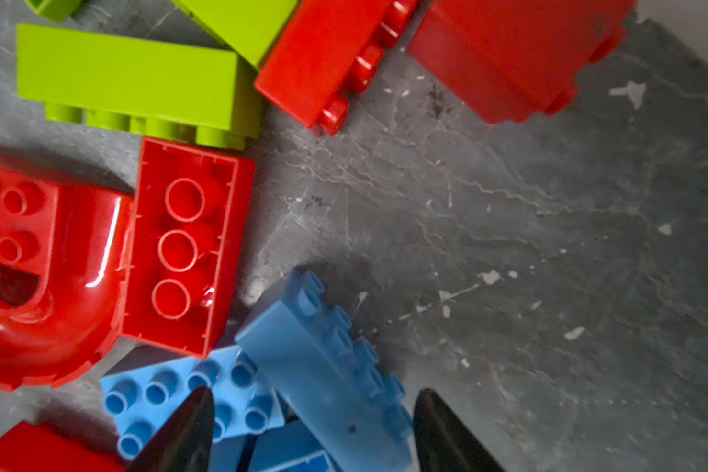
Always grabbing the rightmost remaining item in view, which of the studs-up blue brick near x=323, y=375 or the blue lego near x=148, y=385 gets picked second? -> The blue lego
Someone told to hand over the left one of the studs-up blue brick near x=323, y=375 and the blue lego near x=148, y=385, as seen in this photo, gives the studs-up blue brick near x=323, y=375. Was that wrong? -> Yes
